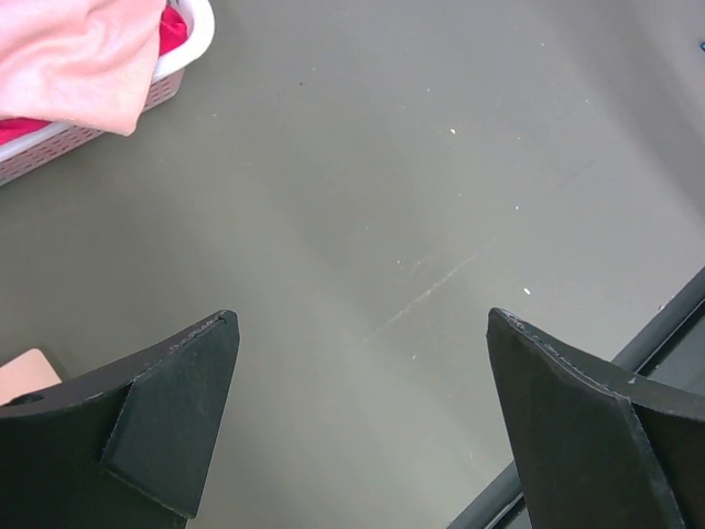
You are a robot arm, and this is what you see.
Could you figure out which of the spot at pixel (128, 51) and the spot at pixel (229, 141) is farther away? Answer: The spot at pixel (229, 141), I'd say.
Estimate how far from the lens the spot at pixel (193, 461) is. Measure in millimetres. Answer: Roughly 111 millimetres from the viewpoint.
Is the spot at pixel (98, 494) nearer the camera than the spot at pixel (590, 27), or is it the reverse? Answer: It's the spot at pixel (98, 494).
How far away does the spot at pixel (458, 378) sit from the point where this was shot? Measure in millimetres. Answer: Close to 423 millimetres.
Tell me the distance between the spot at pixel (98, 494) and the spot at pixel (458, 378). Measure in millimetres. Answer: The distance is about 386 millimetres.
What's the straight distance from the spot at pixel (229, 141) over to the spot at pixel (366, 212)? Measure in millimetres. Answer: ~147 millimetres
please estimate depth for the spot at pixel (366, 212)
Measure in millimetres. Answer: Depth: 427 millimetres.
